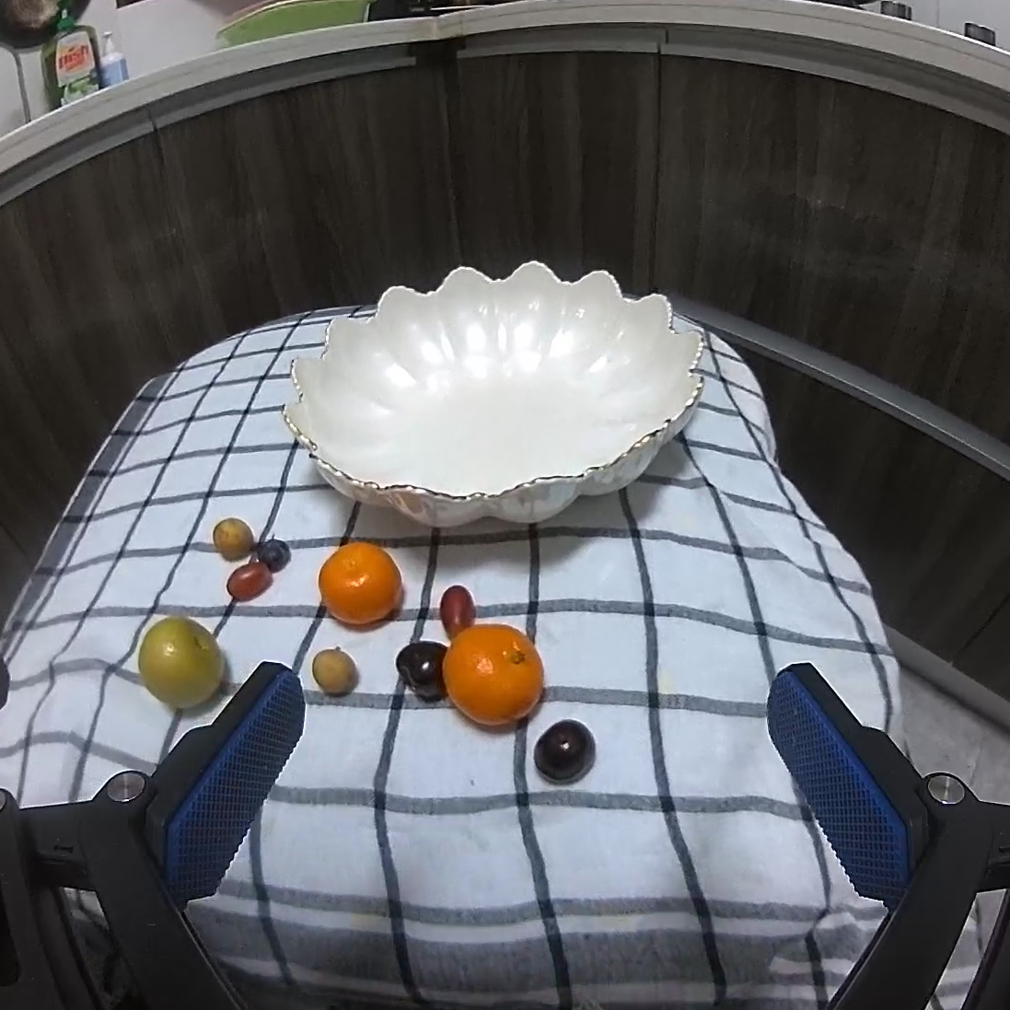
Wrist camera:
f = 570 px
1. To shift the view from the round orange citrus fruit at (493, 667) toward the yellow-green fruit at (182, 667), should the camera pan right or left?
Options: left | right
left
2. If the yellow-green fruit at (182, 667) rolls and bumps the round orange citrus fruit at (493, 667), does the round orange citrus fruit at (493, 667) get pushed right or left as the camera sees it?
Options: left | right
right
